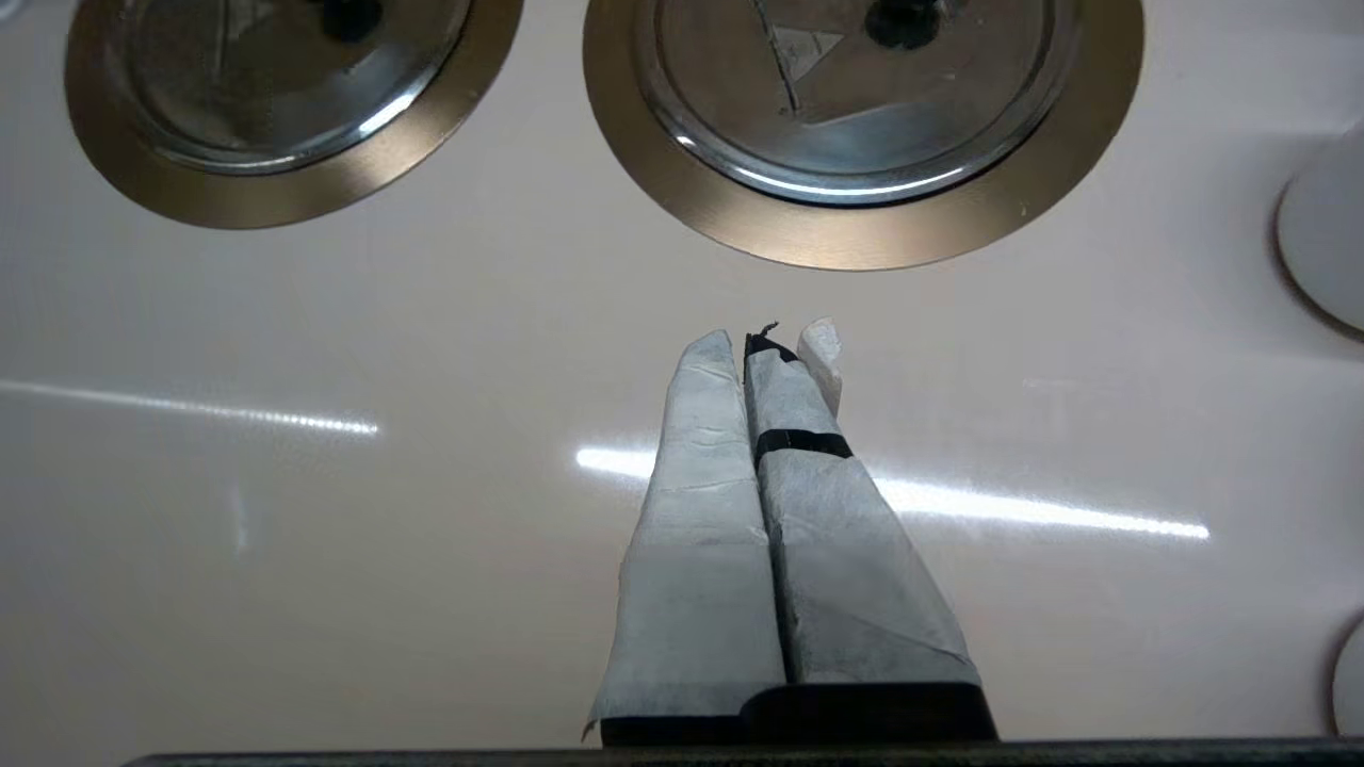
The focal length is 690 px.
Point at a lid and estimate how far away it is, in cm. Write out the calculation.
Location: (849, 102)
Edges: (649, 102), (1053, 102)
Span in pixels = 1053 - 649 = 404 px
Actual span ≈ 20.0 cm
Depth = focal length * actual span / span in pixels = 690 * 20.0 / 404 = 34.2 cm
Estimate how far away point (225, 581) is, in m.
0.323
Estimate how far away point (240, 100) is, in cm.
38.8
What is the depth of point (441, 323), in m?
0.347
